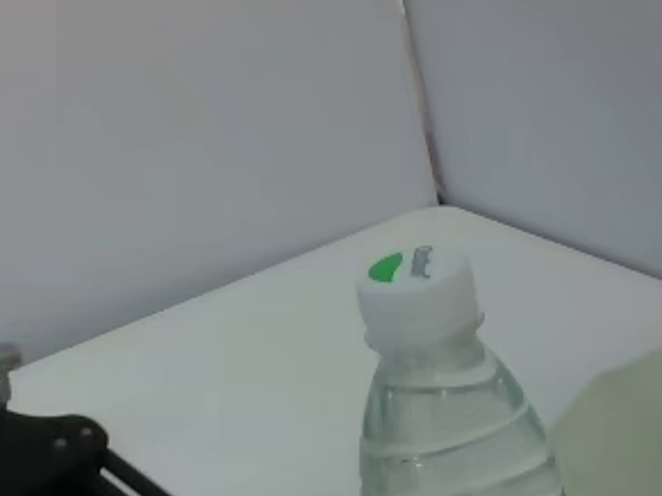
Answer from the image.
need width of the bottle cap
Round it.

3 centimetres

